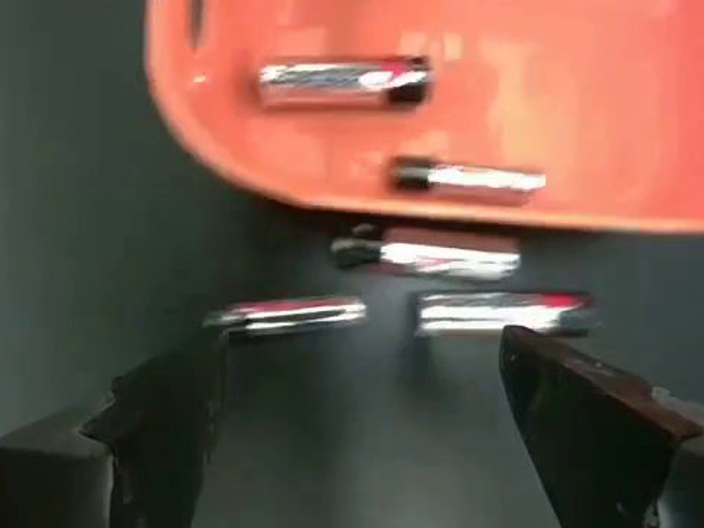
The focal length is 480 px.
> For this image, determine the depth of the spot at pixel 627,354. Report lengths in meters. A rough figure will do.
0.16 m
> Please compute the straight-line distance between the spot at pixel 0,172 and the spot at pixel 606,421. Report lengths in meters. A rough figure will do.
0.18 m
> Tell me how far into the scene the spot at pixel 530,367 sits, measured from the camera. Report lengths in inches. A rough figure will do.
4 in
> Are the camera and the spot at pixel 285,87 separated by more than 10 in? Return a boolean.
false
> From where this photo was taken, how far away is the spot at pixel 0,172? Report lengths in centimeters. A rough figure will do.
15 cm
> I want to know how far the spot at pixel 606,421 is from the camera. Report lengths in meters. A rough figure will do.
0.07 m
